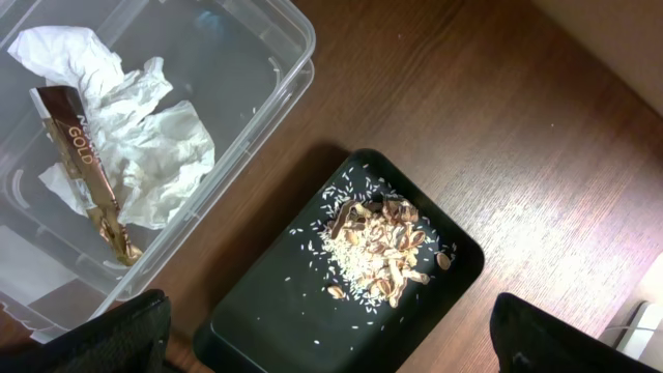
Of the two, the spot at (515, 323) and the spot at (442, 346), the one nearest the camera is the spot at (515, 323).
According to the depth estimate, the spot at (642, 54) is 36.4 cm from the camera.
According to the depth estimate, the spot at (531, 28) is 38.9 cm from the camera.
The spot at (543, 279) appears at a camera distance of 40.4 cm.
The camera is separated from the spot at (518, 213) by 39.7 cm.
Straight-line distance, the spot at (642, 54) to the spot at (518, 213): 21.4 cm.
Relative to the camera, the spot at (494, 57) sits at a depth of 38.5 cm.
